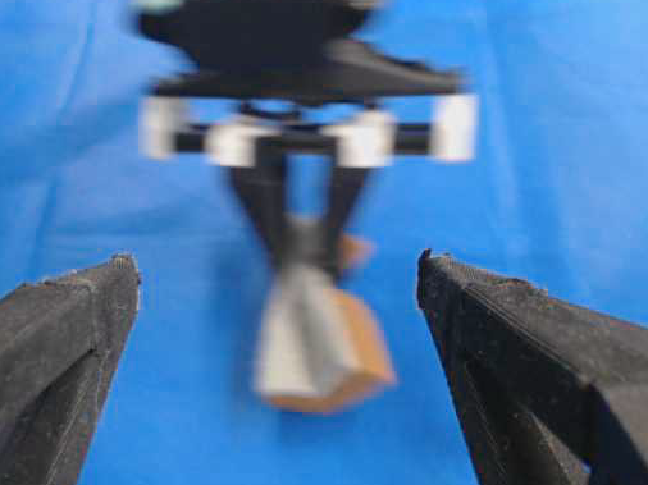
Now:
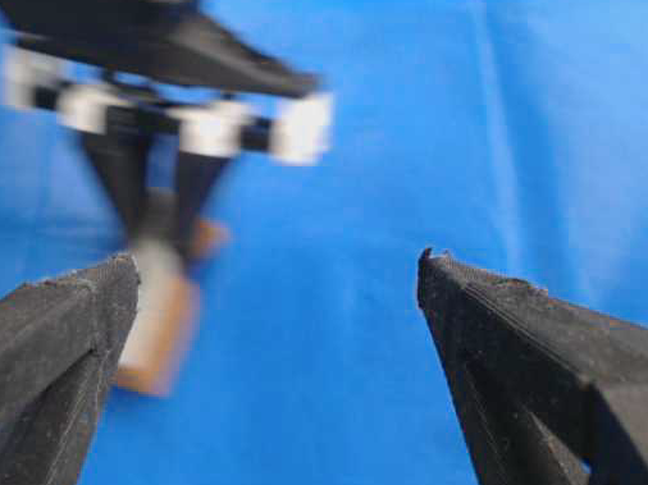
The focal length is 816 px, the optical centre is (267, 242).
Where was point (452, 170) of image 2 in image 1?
[454, 179]
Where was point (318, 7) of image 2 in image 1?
hidden
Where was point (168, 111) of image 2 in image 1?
moved
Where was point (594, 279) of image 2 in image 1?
[596, 287]
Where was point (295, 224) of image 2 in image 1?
hidden
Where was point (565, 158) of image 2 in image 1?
[566, 166]
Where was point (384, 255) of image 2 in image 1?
[386, 263]
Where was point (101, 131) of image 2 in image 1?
moved
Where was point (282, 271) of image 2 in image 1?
hidden
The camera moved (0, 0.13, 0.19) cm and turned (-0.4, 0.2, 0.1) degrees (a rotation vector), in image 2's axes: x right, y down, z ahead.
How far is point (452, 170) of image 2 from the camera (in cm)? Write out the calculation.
Same point in image 1: (454, 179)
Lens distortion: small
With the camera's turn undone = (454, 179) rotated by (0.4, -0.2, -0.1) degrees = (451, 173)
Disparity in y = 173 - 170 = 3 px, too small to triangulate
Estimated depth ≈ 44.9 cm
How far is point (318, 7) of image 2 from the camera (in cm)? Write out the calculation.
Same point in image 1: hidden, so can't triangulate
Estimated depth ≈ 53.6 cm
